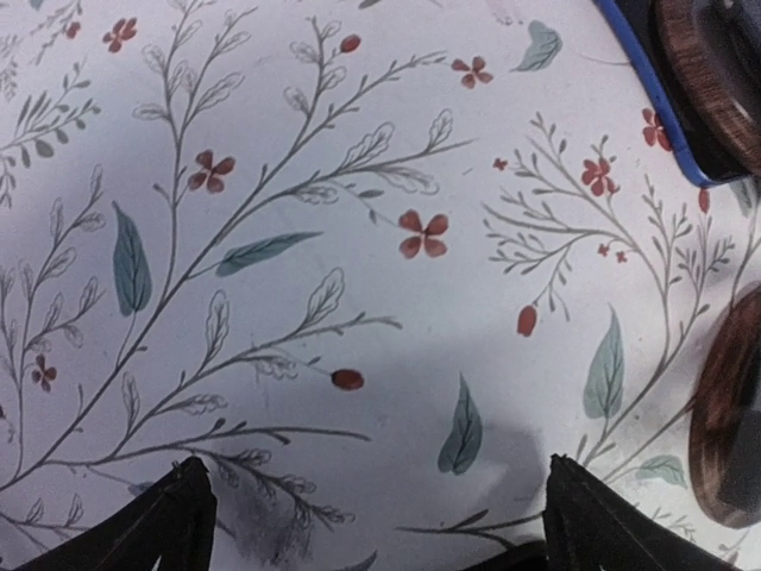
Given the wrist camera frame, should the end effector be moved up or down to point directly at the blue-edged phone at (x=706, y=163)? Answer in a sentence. In my own camera frame, to point at the blue-edged phone at (x=706, y=163) I have to go up.
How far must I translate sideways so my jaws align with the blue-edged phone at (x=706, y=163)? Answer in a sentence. Relative to the jaws, the side-to-side position of the blue-edged phone at (x=706, y=163) is 11 cm to the right.
